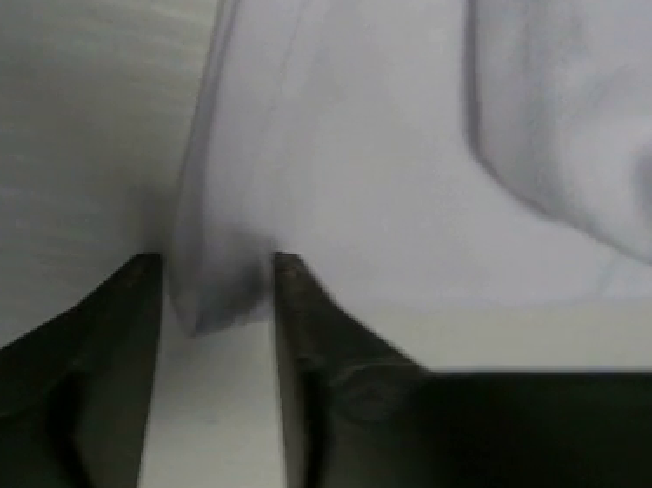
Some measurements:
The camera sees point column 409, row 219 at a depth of 16cm.
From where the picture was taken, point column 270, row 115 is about 13cm away.
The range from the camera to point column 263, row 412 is 19cm.
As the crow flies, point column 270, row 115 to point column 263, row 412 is 9cm.
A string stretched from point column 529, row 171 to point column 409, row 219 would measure 3cm.
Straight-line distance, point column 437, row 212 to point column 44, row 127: 9cm.
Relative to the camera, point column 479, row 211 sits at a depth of 17cm.
